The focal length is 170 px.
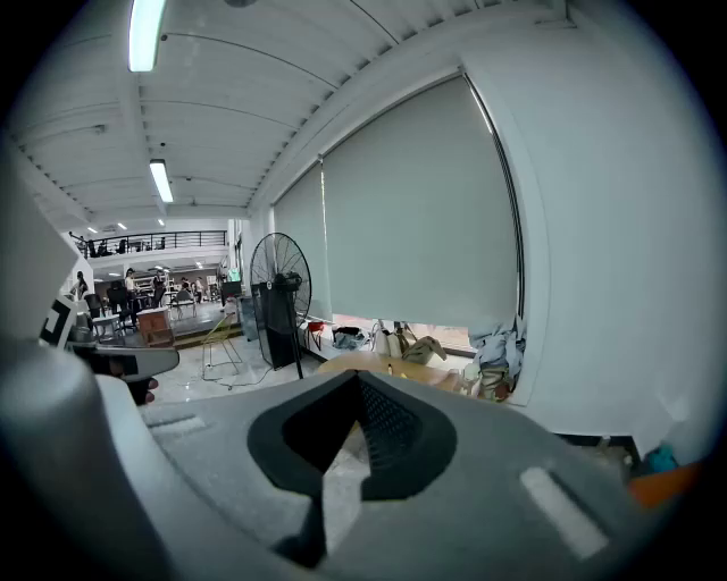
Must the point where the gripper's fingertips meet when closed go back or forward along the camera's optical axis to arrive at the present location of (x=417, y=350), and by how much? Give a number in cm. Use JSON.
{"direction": "forward", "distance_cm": 94.3}

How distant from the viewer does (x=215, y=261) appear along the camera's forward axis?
4.860m

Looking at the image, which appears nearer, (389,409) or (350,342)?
(389,409)

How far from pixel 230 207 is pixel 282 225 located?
6.548 ft

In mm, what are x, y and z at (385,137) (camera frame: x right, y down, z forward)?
(241, -1325, 1224)

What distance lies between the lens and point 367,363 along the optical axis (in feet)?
3.653

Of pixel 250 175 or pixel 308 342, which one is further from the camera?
pixel 250 175

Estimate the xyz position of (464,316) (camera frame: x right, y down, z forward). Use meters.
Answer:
(0.734, 0.202, 1.073)

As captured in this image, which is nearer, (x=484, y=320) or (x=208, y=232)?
(x=484, y=320)

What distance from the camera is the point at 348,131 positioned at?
4.645 feet

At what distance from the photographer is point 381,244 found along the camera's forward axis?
143.6cm

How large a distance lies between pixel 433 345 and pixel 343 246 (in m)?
1.237

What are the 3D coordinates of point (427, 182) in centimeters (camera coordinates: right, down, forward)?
(50.6, -76.9, 108.9)

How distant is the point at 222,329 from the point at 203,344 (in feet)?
2.385

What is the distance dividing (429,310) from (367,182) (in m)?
1.249

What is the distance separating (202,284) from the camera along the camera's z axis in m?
4.207

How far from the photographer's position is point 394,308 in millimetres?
1432

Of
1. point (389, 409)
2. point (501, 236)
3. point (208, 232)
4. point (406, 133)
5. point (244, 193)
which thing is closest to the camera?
point (389, 409)

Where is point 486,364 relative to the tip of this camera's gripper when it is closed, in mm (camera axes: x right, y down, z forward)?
(656, 342, 597)

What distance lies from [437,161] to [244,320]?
3563 millimetres

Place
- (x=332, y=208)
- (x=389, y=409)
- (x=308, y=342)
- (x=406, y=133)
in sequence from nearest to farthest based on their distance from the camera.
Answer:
(x=389, y=409) < (x=406, y=133) < (x=332, y=208) < (x=308, y=342)

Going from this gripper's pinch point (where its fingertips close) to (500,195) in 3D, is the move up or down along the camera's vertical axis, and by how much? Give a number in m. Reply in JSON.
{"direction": "up", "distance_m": 0.619}

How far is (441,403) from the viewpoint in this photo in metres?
0.065

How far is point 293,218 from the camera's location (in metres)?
2.376

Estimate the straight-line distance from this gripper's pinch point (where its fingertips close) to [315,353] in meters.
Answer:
2.184

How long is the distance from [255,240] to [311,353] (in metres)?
2.911

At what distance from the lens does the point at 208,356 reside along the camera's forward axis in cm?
202.6
